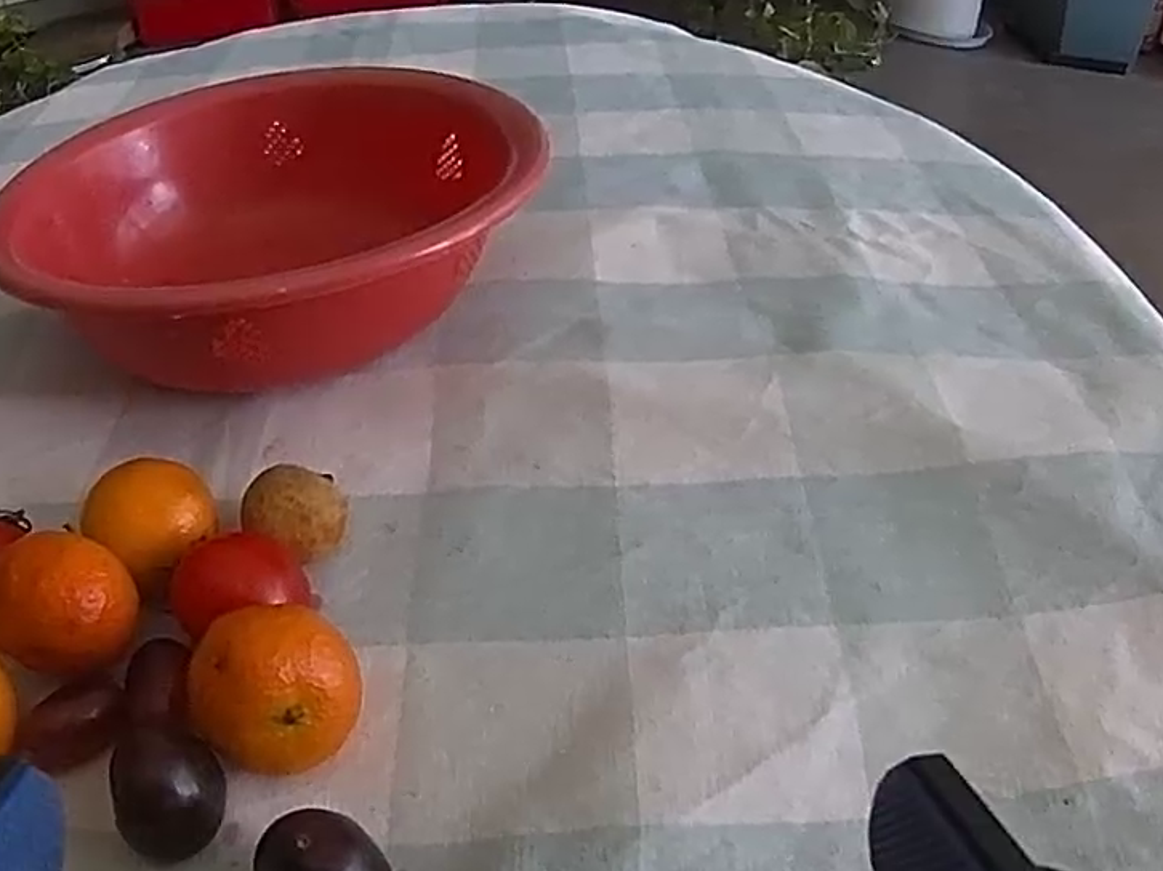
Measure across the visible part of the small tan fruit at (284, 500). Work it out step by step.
Actual size ≈ 2.9 cm
Endpoints: (251, 481), (345, 535)
Size in the image = √((345 − 251)² + (535 − 481)²) = 108 px
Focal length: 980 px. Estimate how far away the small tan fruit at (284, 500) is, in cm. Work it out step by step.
Distance = focal length × actual size / size in the image = 980 × 2.9 / 108 = 26.3 cm
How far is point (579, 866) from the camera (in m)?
0.192
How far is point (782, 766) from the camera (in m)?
0.205
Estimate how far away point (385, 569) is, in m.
0.259
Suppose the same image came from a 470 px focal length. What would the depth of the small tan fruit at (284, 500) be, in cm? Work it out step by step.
Distance = focal length × actual size / size in the image = 470 × 2.9 / 108 = 12.6 cm
